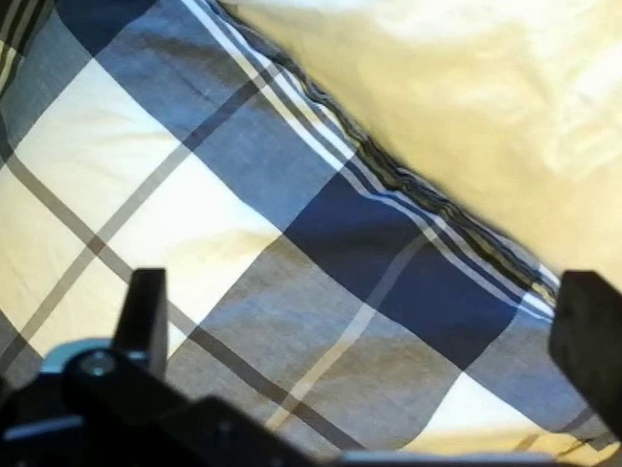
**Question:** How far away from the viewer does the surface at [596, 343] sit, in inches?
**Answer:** Its depth is about 5.9 inches.

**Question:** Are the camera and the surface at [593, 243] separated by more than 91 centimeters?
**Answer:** Nope.

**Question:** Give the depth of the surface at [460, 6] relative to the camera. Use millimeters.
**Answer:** Somewhere near 411 millimeters.

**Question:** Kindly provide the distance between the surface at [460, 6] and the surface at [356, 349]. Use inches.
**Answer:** I'd say 8.1 inches.

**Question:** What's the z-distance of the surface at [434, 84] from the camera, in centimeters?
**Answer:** 43.8 centimeters from the camera.

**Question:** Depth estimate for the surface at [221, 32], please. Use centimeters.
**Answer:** Approximately 41.3 centimeters.

